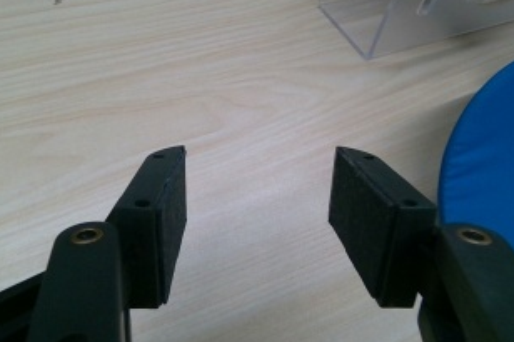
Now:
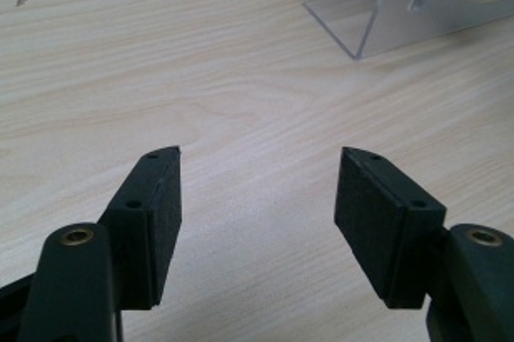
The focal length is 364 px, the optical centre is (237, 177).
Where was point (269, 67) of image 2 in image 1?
[287, 64]
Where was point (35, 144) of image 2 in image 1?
[76, 128]
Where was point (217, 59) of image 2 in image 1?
[239, 56]
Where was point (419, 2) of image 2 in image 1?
[427, 6]
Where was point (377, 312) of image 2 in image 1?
hidden
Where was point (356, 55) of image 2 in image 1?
[367, 55]
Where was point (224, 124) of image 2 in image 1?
[245, 115]
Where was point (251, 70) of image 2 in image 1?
[270, 67]
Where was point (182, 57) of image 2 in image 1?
[207, 54]
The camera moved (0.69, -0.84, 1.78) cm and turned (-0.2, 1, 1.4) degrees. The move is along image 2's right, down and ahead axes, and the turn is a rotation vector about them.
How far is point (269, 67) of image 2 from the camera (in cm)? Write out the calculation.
Same point in image 1: (287, 64)
Lens distortion: small
Without the rotation = (287, 64) rotated by (0.2, -1, -1.4) degrees = (278, 62)
Disparity in x = 278 - 269 = 9 px, too small to triangulate
Depth ~ 20.9 cm
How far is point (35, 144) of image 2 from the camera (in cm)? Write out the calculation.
Same point in image 1: (76, 128)
Lens distortion: small
Without the rotation = (76, 128) rotated by (0.2, -1, -1.4) degrees = (67, 130)
Disparity in x = 67 - 35 = 32 px
Pixels from centre = 67 - 237 = -170 px
Depth = (focal length * move right - pixels from centre * move ahead) / disparity = (364 * 0.69 - (-170) * 1.78) / 32 = (251.16 - (-302.6)) / 32 = 553.76 / 32 = 17.3 cm
